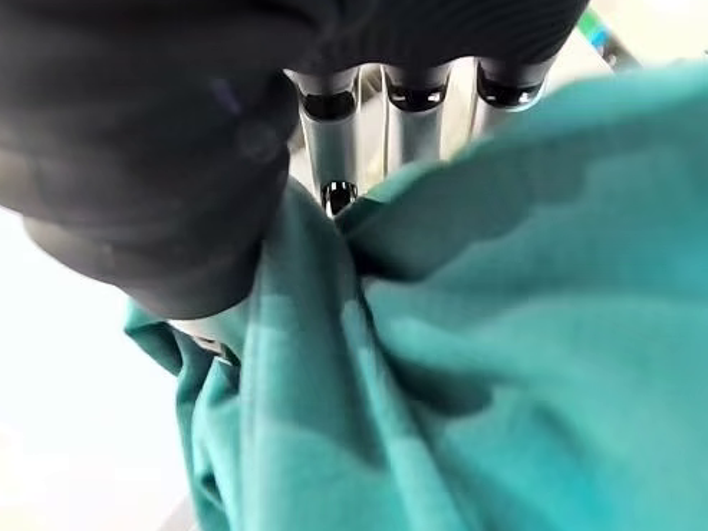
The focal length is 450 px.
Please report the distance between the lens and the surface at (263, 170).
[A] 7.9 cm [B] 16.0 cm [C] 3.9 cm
A
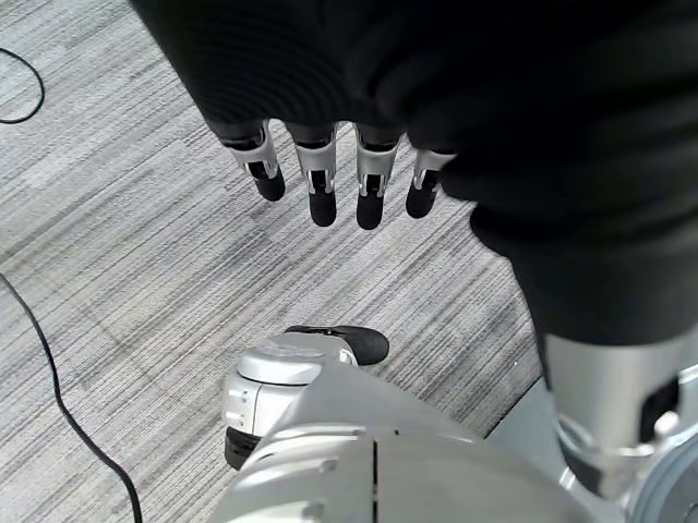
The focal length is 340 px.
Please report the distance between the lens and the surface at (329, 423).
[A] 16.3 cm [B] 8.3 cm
A
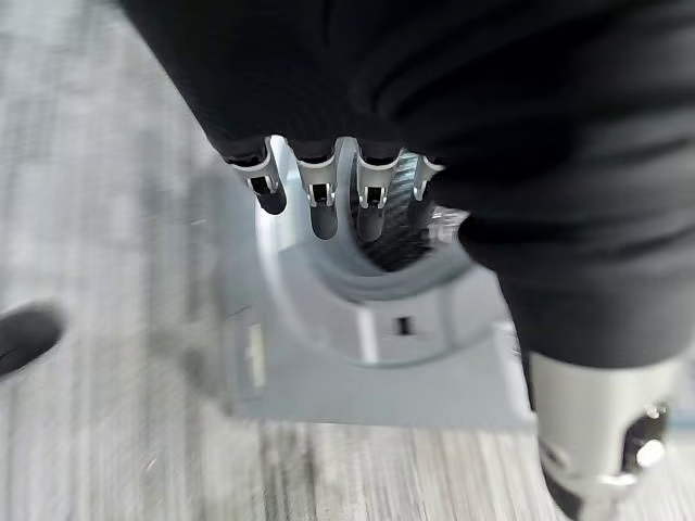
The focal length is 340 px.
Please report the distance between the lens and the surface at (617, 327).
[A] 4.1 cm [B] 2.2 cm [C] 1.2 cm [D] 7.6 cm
D
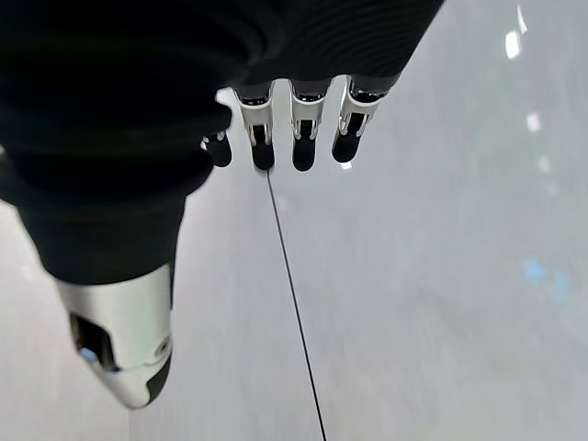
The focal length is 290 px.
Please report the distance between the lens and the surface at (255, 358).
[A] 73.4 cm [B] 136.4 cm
A
